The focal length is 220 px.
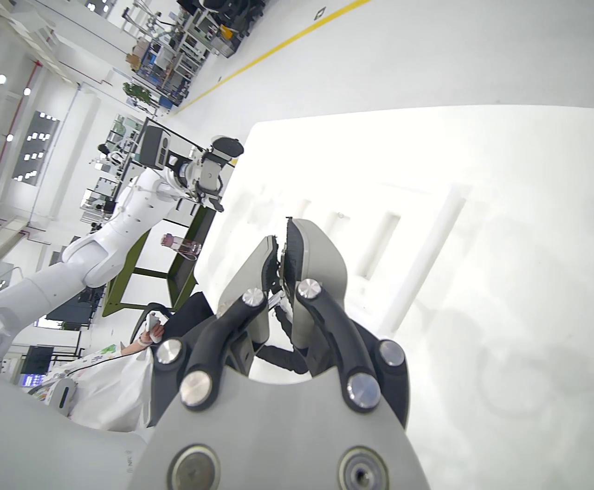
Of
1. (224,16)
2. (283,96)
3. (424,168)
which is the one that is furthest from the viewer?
(224,16)

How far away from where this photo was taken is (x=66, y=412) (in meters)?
0.66

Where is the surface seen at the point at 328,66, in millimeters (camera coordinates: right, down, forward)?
(321, -1336, 1658)

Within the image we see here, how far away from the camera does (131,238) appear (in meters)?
0.55

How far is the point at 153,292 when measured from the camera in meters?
2.97

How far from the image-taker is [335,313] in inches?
3.07

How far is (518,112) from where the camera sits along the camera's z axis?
0.791 feet

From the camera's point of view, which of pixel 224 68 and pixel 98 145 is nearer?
pixel 224 68

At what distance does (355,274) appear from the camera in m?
0.32

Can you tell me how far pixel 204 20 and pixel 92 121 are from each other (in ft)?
12.37

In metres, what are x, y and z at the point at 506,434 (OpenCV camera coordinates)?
(0.220, 0.197, 0.187)

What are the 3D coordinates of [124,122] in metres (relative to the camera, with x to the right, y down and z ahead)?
(-4.021, -2.817, 5.230)

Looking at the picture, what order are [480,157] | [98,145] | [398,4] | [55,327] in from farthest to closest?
[98,145] > [55,327] > [398,4] > [480,157]

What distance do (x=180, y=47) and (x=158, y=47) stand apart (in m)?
0.57

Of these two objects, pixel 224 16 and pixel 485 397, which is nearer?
pixel 485 397

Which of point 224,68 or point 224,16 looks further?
point 224,68

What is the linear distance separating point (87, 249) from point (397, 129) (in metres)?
0.73

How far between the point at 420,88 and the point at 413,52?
0.28m

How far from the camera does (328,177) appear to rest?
16.19 inches

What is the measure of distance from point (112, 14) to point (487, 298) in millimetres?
7367

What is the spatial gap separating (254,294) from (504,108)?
0.38 meters

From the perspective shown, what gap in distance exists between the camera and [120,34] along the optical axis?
442.0 centimetres

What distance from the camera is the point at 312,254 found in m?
0.10
